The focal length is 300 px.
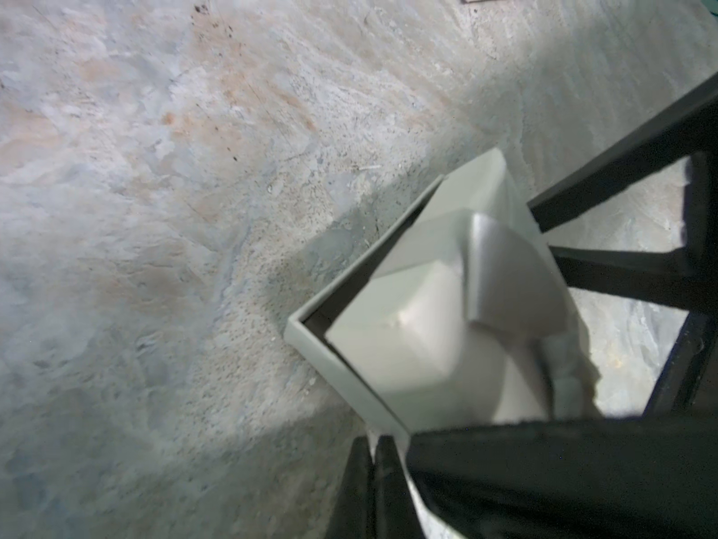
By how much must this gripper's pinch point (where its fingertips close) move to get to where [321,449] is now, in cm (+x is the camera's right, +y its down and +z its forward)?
(-1.7, 0.5, 0.8)

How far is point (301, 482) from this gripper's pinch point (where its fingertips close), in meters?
0.026

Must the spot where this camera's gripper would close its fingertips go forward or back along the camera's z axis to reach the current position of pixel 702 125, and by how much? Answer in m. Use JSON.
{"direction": "back", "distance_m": 0.017}

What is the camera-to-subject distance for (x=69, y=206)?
0.103 m

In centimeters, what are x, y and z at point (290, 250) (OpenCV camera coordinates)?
(-2.6, -0.7, 11.9)

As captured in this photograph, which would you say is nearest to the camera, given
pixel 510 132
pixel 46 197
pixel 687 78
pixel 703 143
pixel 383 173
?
pixel 703 143

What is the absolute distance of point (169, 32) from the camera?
13.1cm

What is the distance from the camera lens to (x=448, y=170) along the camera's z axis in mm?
153

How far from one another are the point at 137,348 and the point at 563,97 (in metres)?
0.268

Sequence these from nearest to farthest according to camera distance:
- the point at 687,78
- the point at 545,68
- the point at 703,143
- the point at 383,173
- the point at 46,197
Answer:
the point at 703,143 → the point at 46,197 → the point at 383,173 → the point at 545,68 → the point at 687,78

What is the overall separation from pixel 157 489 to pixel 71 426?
0.029 m

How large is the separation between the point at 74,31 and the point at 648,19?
0.433m

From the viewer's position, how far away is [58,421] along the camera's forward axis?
87 mm

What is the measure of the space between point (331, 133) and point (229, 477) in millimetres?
130

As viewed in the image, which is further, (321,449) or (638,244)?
(638,244)

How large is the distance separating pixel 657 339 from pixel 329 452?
0.623 ft

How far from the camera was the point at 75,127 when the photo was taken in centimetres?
11.0

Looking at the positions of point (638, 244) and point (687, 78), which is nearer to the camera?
point (638, 244)

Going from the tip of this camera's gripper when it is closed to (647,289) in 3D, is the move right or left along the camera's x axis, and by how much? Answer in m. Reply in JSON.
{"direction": "right", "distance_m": 0.097}

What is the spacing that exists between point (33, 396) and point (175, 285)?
4.4 centimetres

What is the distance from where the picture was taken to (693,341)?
16.9cm

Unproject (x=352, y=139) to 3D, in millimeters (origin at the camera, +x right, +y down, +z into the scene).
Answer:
(-3, -57, 142)

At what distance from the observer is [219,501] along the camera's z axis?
0.297ft

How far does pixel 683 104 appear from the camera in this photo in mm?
81

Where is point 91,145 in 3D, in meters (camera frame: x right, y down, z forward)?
(-0.093, -0.041, 0.110)

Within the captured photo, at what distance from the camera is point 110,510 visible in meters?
0.084

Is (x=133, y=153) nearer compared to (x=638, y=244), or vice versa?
(x=133, y=153)
